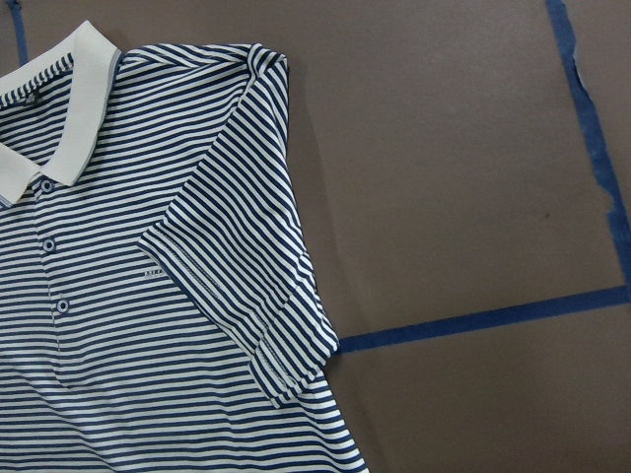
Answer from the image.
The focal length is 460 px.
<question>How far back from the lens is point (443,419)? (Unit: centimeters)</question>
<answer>27.7</answer>
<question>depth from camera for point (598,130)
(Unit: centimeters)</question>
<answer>25.8</answer>
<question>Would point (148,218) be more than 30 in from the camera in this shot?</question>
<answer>no</answer>
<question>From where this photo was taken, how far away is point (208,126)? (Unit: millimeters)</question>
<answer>336</answer>
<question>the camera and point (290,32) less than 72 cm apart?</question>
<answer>yes</answer>
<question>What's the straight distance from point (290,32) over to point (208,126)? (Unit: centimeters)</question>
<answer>8.9</answer>
